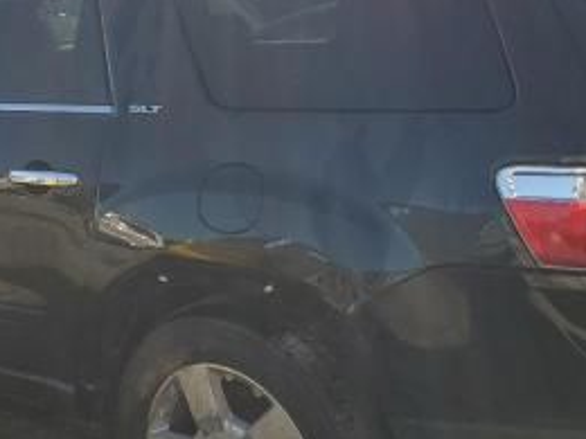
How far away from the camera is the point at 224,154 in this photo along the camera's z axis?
279 centimetres

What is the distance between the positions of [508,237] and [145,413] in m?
1.15

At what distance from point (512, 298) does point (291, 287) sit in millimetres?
526

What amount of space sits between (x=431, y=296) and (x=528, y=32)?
24.5 inches

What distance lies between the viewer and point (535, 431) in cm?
250

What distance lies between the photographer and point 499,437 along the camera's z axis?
252 centimetres

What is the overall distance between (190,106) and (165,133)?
97 mm

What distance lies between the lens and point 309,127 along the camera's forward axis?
8.83 feet

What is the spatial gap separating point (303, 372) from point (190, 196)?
0.52m

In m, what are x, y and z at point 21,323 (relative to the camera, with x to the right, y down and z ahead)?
(-0.80, 0.31, 3.24)

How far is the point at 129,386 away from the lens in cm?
304

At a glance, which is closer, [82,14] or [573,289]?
[573,289]

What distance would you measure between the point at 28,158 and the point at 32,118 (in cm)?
13

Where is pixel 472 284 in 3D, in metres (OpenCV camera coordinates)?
(0.39, 0.14, 2.49)

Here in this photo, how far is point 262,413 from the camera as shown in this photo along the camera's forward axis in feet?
9.54

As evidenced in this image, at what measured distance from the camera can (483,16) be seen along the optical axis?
8.46 feet

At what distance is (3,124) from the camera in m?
3.20

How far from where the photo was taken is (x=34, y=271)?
3.15 m

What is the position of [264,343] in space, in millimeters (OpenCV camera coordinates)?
(-71, 305, 2766)

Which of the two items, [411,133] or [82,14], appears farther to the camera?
[82,14]
